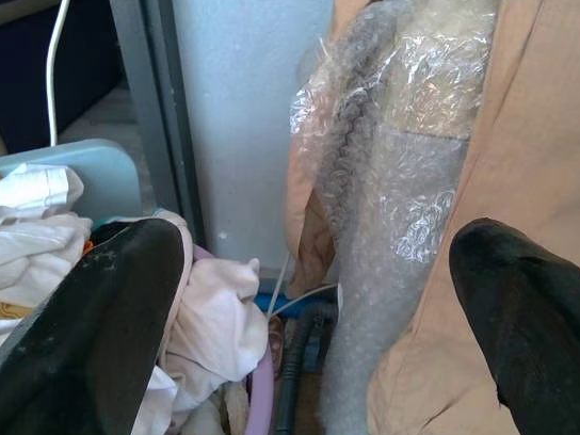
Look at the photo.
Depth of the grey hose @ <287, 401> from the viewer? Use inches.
Around 34.8 in.

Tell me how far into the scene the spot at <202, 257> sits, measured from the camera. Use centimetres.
Roughly 38.6 cm.

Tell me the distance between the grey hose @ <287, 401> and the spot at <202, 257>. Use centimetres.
60.7 cm or so.

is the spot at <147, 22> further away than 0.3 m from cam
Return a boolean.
true

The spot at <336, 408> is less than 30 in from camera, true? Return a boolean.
true

